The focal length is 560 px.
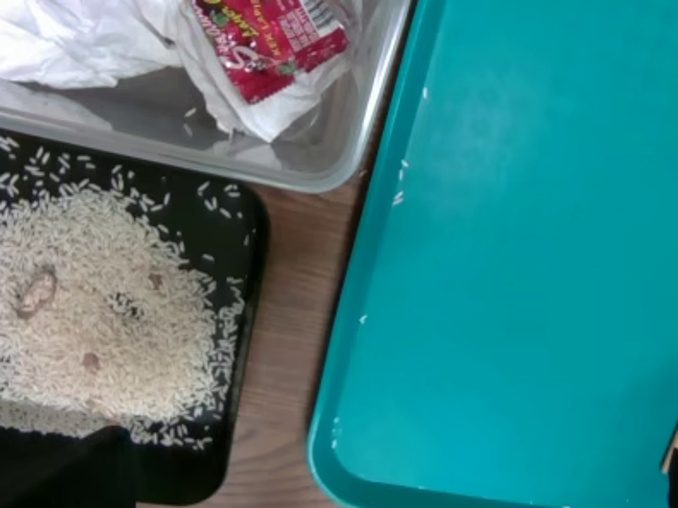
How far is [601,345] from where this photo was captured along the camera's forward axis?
1.135 ft

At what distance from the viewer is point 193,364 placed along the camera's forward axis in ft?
1.108

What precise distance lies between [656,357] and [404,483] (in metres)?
0.189

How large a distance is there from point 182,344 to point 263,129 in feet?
0.444

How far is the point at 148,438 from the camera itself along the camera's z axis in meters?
0.348

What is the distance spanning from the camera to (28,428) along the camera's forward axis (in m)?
0.346

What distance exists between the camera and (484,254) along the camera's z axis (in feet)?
1.084

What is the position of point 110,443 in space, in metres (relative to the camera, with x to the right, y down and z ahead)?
(-0.035, 0.030, 0.092)

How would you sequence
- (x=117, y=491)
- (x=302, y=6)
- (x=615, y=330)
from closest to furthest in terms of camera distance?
(x=117, y=491) < (x=302, y=6) < (x=615, y=330)

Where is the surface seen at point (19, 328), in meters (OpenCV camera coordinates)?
(-0.176, 0.042, 0.331)

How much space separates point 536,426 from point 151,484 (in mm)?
240

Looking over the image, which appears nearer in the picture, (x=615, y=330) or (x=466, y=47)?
(x=466, y=47)

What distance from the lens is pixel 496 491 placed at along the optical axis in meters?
0.368

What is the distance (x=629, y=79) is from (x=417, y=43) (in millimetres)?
127

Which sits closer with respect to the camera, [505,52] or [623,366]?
[505,52]

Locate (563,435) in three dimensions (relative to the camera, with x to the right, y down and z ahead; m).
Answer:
(0.153, 0.123, 0.360)

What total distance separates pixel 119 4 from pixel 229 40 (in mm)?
53

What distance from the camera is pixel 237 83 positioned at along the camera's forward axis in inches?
10.63

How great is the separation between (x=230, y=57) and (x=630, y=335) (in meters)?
0.291

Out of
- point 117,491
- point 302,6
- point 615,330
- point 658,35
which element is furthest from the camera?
point 615,330

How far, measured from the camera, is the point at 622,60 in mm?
305

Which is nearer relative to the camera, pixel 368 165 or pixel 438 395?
pixel 368 165

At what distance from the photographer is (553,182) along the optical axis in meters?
0.321
